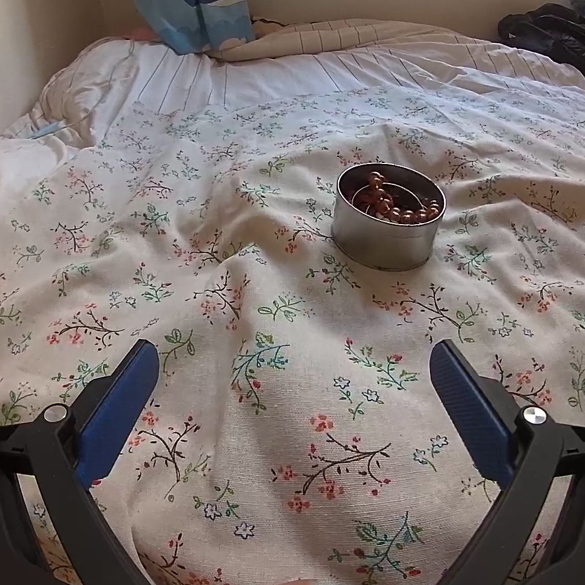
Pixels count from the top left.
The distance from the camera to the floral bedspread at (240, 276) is 25.7 centimetres.
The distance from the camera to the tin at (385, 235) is 25.4 centimetres.
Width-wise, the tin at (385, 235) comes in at 8.7 centimetres.
